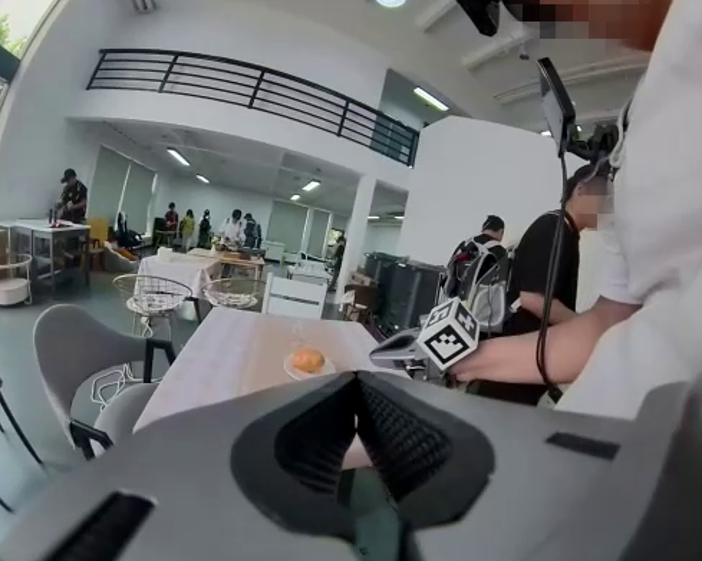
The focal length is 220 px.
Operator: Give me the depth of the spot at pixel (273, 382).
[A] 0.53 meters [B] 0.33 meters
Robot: [A] 0.53 meters
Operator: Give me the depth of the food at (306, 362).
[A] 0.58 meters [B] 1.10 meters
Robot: [A] 0.58 meters
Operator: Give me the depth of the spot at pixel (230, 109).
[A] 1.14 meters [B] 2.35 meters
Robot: [B] 2.35 meters
